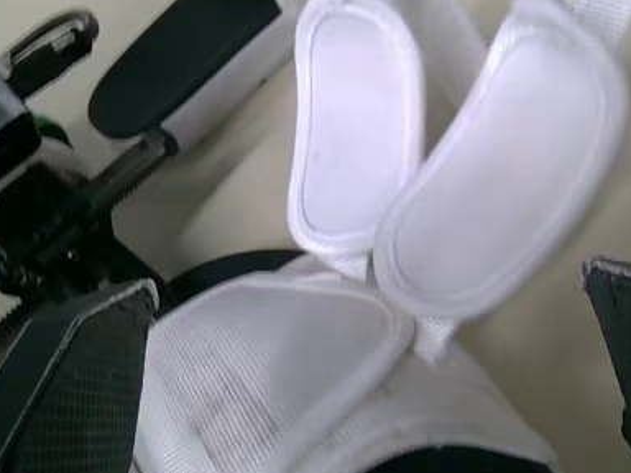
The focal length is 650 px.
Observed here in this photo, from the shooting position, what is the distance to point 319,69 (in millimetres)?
199

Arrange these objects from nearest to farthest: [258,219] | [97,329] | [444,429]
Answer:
[97,329]
[444,429]
[258,219]

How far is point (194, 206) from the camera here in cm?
31.0

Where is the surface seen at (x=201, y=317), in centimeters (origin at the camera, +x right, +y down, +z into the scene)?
(-3.5, 2.5, 19.9)

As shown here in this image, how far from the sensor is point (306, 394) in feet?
0.498

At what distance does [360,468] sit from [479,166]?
0.075 metres

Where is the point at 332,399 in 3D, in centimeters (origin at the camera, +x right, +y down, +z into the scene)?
(0.4, 3.8, 14.8)

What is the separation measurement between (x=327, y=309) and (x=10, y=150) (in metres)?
0.122

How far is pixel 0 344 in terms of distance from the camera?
0.825 feet

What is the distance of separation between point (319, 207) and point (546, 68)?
78 millimetres

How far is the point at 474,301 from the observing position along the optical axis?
14.8cm

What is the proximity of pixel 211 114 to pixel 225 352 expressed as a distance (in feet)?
0.593

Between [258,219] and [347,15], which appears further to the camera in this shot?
[258,219]

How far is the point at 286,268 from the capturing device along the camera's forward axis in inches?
8.24

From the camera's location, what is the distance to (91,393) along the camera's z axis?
0.077m

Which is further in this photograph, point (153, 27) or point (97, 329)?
point (153, 27)

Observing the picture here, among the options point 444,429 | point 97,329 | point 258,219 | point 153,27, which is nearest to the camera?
point 97,329

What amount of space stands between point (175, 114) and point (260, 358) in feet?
0.610

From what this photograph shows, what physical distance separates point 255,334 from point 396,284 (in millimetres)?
45

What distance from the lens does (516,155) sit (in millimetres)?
149

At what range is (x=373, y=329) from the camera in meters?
0.162

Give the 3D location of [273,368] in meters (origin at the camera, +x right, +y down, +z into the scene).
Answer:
(-0.011, 0.034, 0.163)

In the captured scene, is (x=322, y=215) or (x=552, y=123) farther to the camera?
(x=322, y=215)
